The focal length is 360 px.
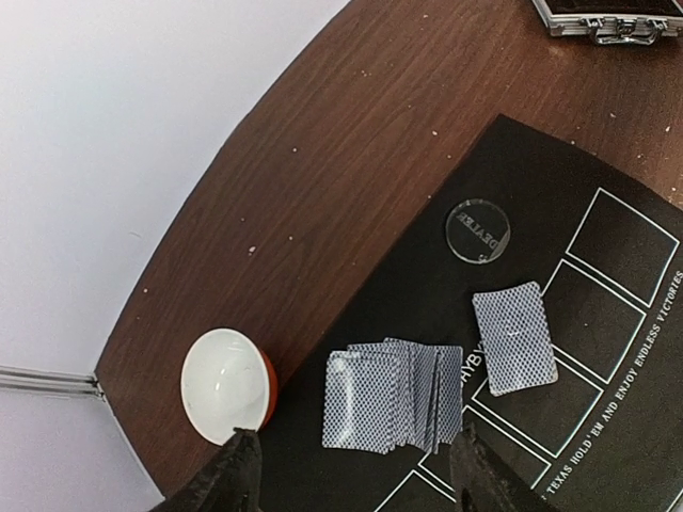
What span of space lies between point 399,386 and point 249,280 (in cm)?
21.9

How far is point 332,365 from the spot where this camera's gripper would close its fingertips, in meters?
0.218

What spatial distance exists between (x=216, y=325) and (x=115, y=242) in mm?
220

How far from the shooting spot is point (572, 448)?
0.781 feet

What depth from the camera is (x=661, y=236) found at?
0.801 feet

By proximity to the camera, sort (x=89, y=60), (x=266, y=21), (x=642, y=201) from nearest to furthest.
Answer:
(x=642, y=201) → (x=89, y=60) → (x=266, y=21)

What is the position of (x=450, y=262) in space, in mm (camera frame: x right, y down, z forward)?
(91, -3, 320)

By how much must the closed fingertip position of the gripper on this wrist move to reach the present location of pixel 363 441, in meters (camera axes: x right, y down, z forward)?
(0.009, 0.104, 0.203)

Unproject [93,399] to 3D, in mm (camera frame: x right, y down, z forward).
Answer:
(-475, 244, 511)

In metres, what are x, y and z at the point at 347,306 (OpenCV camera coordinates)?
(-0.004, 0.039, 0.347)

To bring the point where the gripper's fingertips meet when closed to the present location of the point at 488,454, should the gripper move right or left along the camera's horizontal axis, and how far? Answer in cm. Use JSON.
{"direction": "right", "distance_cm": 3.2}

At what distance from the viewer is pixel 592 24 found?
0.294 meters

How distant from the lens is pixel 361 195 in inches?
15.08

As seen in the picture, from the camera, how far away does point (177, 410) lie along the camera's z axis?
0.405 m

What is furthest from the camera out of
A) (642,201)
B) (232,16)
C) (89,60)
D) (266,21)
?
(266,21)

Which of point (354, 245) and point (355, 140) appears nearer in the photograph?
point (354, 245)

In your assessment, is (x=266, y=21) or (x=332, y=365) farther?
(x=266, y=21)

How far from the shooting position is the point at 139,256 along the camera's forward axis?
0.497 meters

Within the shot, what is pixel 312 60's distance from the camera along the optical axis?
0.484 m

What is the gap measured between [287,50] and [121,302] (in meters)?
0.488

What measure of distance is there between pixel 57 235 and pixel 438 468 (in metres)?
0.540

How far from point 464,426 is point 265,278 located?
26.3cm

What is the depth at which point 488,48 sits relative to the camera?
0.375 m

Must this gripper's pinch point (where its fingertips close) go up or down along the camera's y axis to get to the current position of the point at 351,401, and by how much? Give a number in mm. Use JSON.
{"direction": "down", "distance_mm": 69}

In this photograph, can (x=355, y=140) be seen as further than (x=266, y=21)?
No

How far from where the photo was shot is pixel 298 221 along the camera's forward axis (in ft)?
1.331

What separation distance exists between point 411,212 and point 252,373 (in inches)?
9.28
